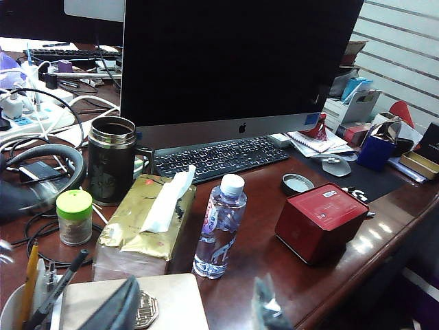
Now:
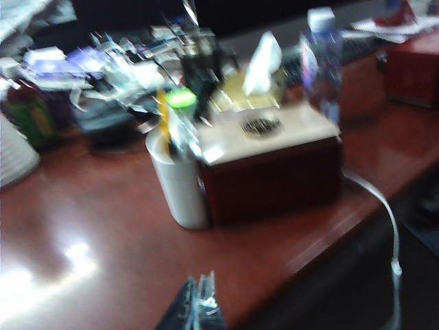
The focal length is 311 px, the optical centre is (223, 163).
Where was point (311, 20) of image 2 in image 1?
[223, 181]
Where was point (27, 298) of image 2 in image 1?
out of view
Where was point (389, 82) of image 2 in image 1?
[281, 225]
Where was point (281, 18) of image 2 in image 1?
[210, 117]
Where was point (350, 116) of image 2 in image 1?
[239, 250]
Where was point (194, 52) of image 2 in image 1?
[106, 143]
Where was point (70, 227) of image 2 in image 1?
out of view
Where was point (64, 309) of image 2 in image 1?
out of view
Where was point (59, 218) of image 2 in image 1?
out of view
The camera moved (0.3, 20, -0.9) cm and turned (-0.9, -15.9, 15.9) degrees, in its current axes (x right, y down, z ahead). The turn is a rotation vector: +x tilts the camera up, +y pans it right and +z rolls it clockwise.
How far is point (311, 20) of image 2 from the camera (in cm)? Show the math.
Same point in image 1: (223, 181)
Lens distortion: small
Corrected for the turn = (223, 181) rotated by (0.9, 15.9, -15.9) degrees = (315, 164)
Parallax in y = 164 − 20 = 144 px
Pixels from centre = 164 − 163 = 1 px
Depth = (focal length × move down − pixels from centre × move ahead) ÷ parallax = (311 × 20 − 1 × (-0.9)) ÷ 144 = (6220 − (-0.9)) ÷ 144 = 6220.9 ÷ 144 = 43.2 cm
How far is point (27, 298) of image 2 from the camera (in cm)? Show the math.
Same point in image 1: out of view, so can't triangulate
Depth ≈ 31.7 cm
